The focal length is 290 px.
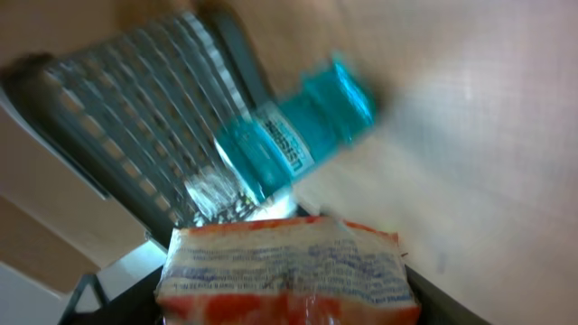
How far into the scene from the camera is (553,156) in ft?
0.513

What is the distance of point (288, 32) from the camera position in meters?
0.309

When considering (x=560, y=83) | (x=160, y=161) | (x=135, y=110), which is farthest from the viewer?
(x=160, y=161)

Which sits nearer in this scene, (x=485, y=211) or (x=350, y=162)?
(x=485, y=211)

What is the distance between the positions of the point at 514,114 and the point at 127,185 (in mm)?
410

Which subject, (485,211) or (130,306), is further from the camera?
(485,211)

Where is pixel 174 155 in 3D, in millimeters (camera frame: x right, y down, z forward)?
(-159, -9, 418)

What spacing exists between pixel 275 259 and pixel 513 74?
156mm

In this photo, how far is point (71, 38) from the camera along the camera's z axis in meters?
0.676

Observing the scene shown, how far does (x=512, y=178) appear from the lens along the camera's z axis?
0.611ft

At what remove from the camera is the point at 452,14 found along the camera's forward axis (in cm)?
15.5

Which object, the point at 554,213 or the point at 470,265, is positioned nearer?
the point at 554,213

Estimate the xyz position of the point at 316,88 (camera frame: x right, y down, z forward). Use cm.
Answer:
(2.7, -6.7, 26.5)

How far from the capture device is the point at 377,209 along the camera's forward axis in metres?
0.405

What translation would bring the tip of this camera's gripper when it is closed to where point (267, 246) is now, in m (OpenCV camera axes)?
(-0.005, -0.013, -0.019)

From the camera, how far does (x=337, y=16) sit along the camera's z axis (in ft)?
0.756

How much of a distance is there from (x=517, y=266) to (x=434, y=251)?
10.7 centimetres

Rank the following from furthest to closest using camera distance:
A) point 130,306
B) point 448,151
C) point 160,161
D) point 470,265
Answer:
1. point 160,161
2. point 470,265
3. point 448,151
4. point 130,306

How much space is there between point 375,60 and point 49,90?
35.2cm

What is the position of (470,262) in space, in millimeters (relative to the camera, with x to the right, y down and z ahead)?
(183, 100, 289)

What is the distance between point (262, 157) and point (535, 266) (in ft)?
0.747

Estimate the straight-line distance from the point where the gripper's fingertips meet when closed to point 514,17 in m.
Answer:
0.150

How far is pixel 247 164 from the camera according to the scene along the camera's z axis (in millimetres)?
256

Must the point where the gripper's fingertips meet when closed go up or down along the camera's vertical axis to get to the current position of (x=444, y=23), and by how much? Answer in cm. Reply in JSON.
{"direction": "up", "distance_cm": 11.2}

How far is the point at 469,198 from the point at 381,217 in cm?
18.3

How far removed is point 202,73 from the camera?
0.406m

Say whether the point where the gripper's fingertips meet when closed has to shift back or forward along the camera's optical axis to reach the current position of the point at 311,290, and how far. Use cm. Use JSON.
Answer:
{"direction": "back", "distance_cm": 2.7}
